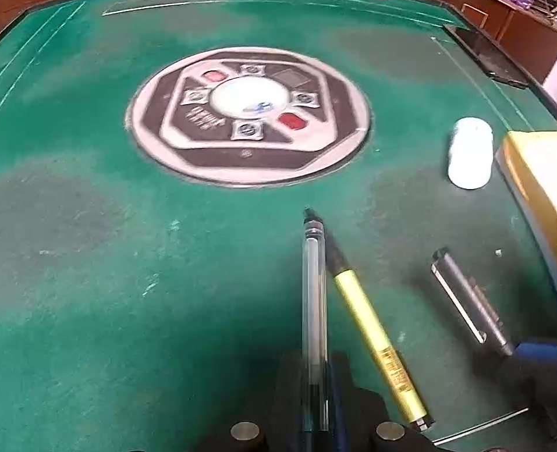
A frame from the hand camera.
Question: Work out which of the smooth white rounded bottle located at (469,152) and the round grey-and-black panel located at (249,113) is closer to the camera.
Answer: the smooth white rounded bottle

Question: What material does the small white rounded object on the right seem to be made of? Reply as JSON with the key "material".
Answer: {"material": "plastic"}

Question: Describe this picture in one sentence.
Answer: A gripper reaches over a worn green table with pens, a small white rounded object and a round panel set into its middle.

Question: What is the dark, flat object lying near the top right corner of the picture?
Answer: It looks like a black smartphone.

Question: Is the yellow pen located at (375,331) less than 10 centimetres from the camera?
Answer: no

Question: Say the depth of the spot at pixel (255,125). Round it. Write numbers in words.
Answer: twenty-five centimetres

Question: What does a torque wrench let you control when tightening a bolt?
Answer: It lets you control how much turning force is applied to the bolt.

